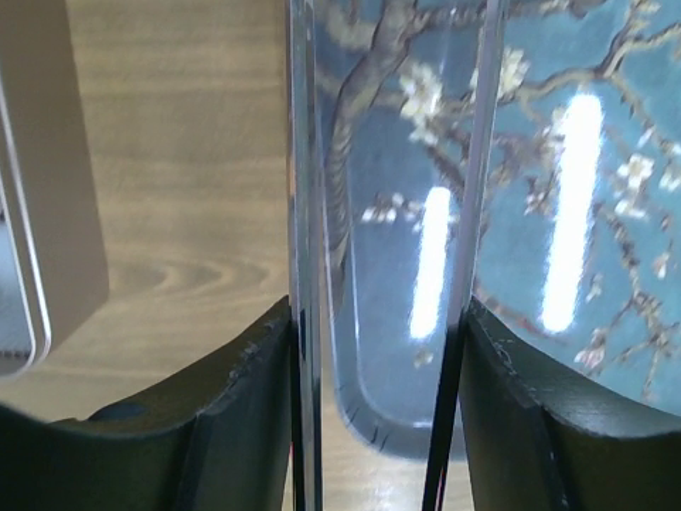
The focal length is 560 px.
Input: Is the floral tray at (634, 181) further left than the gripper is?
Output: No
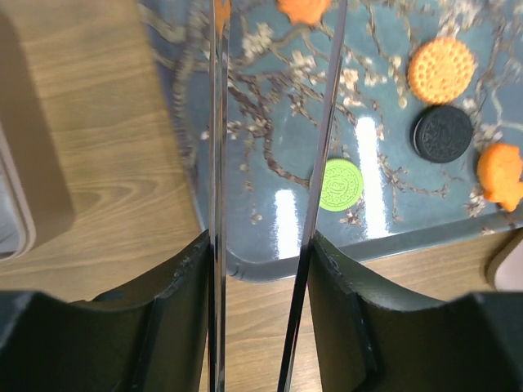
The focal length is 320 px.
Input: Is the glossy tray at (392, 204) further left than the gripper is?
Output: No
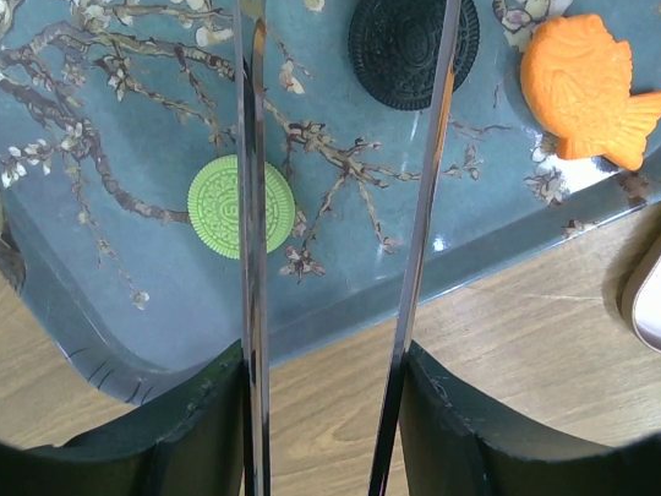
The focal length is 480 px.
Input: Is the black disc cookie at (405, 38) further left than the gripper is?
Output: No
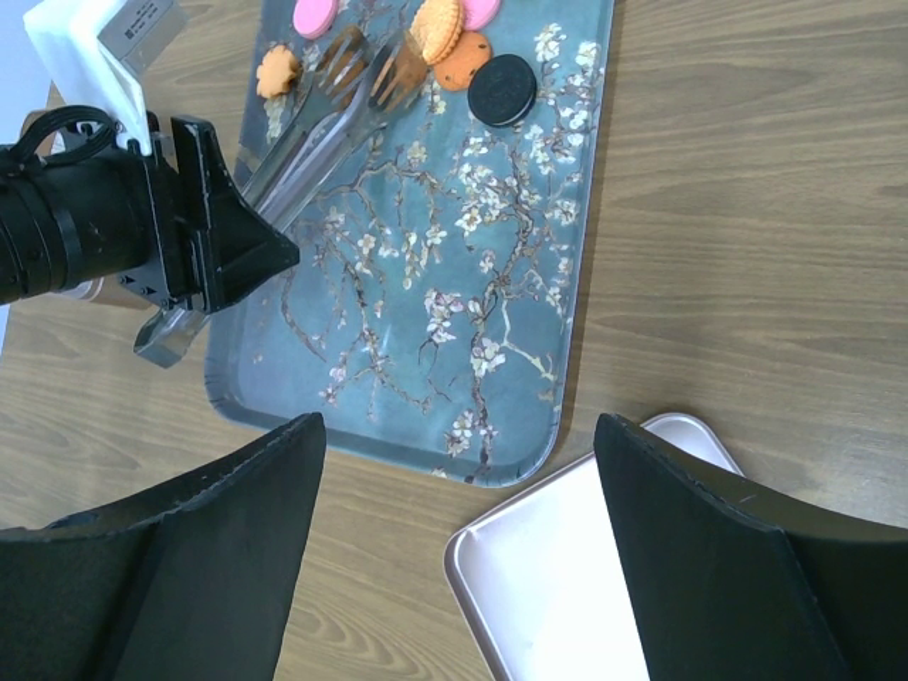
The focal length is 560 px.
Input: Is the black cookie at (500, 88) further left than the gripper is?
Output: No
